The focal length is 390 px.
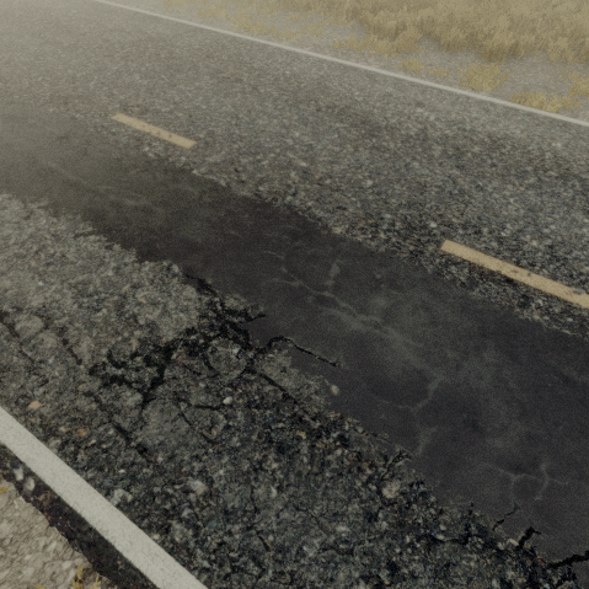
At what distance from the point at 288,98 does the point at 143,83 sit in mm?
2445

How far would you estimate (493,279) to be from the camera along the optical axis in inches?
151

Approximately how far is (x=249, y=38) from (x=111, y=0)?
456 cm

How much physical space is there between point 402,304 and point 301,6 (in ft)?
28.2

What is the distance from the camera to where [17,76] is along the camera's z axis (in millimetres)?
6569

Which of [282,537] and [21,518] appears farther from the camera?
[21,518]

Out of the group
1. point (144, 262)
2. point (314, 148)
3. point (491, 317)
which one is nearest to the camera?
point (491, 317)

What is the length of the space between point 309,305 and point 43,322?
2488 mm

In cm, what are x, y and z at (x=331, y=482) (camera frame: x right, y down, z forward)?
(27, 134, 283)

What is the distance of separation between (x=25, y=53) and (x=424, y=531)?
31.1 feet

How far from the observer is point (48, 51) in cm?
722

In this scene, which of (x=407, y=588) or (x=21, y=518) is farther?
(x=21, y=518)

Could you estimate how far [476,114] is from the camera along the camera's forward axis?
19.1ft

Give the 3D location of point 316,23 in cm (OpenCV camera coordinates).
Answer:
(50, -599, 859)

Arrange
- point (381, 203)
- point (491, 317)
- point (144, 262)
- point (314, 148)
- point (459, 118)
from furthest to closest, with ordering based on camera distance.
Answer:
point (459, 118) → point (314, 148) → point (381, 203) → point (144, 262) → point (491, 317)

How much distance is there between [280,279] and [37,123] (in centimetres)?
465

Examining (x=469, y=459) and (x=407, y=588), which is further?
(x=469, y=459)

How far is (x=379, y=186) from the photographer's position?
472 centimetres

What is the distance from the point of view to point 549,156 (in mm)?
5118

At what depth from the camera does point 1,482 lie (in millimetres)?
3027

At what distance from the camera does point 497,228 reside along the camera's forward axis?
426 cm

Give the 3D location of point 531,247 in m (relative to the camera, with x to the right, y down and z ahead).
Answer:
(2.47, -0.49, 4.08)

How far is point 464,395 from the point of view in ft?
10.3
